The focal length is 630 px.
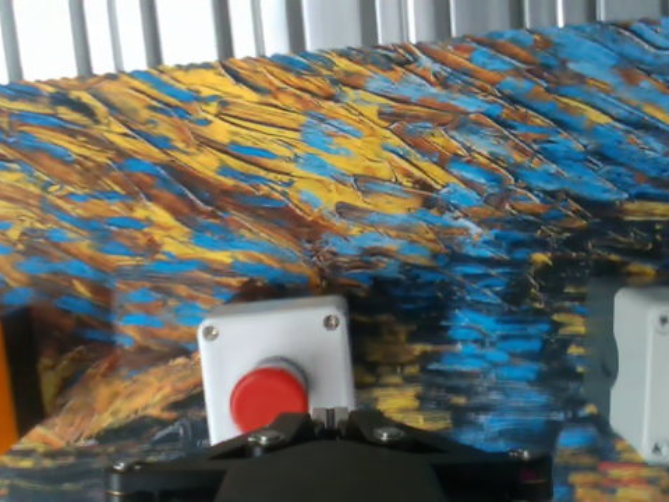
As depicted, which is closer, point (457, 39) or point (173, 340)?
point (457, 39)

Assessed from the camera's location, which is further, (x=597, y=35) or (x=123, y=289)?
(x=123, y=289)

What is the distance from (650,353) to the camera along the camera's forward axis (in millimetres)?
277

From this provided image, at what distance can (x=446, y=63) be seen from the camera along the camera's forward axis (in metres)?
0.34

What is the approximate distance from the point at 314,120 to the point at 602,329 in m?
0.19

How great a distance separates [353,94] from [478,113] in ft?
0.23

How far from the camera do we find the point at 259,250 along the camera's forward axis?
361 mm

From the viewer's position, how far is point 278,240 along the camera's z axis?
360mm

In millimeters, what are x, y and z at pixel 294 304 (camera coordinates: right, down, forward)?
(-20, 26, 310)

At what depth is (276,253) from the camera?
0.36 m

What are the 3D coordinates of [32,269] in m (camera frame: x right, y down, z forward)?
(-0.175, 0.011, 0.368)

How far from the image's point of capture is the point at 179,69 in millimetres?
349

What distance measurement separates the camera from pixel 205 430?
37.6 cm

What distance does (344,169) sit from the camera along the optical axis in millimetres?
353

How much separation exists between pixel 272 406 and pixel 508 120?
19.9cm

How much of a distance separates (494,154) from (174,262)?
0.19 meters

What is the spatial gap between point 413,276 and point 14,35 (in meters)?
0.26

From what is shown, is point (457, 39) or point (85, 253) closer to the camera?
point (457, 39)

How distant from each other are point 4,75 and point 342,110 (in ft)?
0.62

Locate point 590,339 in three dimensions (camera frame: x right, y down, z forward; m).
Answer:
(0.142, 0.049, 0.351)

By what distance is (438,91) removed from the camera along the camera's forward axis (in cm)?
34.5
